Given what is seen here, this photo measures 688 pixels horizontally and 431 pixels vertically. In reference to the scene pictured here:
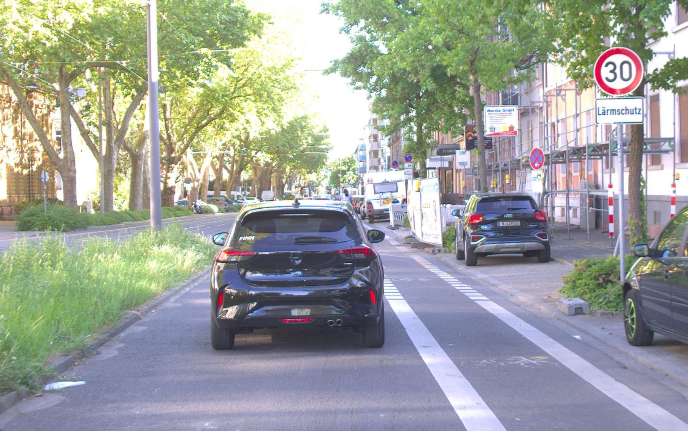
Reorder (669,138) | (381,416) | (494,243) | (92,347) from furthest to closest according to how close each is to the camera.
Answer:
(669,138), (494,243), (92,347), (381,416)

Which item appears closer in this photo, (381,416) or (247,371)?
(381,416)

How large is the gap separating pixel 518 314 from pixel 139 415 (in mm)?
8309

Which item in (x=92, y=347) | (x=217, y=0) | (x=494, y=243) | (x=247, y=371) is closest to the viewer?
(x=247, y=371)

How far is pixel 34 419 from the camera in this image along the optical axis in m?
8.86

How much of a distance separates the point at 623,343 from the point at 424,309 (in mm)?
4066

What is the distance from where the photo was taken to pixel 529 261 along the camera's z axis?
1117 inches

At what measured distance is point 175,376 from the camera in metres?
10.9

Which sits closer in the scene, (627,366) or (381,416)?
(381,416)

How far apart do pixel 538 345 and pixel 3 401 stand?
236 inches

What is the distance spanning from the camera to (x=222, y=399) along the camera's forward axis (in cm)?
969

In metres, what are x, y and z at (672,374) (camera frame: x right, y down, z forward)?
(2.84, 1.36, 11.27)

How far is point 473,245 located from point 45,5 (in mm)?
38201

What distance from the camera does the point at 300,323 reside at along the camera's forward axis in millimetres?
11734

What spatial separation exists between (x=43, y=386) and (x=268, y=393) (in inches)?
67.7

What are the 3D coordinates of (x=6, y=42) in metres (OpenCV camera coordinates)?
(-17.25, -8.80, 66.50)

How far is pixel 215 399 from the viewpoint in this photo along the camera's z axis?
9.74 m

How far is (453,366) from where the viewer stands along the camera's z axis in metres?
11.5

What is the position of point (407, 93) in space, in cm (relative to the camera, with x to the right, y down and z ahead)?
(265, -505, 5445)

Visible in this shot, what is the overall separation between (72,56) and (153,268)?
5000cm

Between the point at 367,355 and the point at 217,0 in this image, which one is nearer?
the point at 367,355

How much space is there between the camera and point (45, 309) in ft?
40.9

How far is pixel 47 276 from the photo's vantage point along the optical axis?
1529 cm
